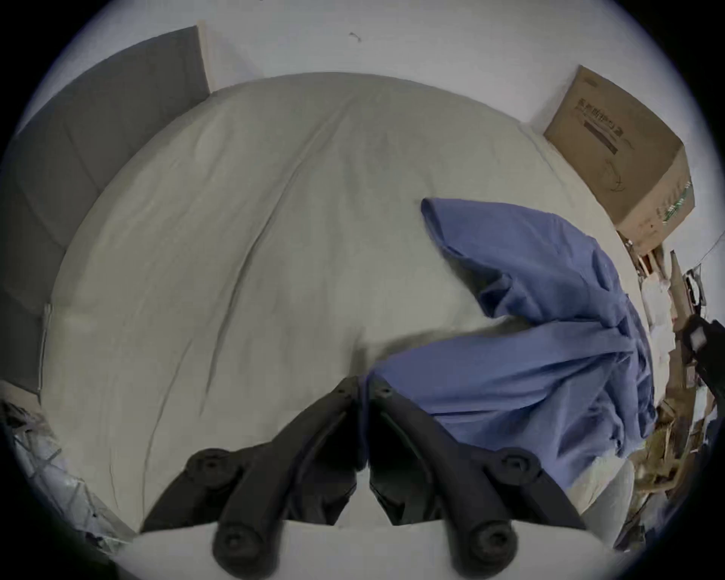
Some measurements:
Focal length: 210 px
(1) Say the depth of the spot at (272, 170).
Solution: about 201 mm
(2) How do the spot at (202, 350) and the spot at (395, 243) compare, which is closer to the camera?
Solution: the spot at (202, 350)
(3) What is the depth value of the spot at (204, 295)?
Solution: about 137 mm
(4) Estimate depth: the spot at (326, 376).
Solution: about 125 mm
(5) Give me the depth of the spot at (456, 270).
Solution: about 168 mm
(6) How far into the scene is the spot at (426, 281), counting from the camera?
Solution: about 161 mm
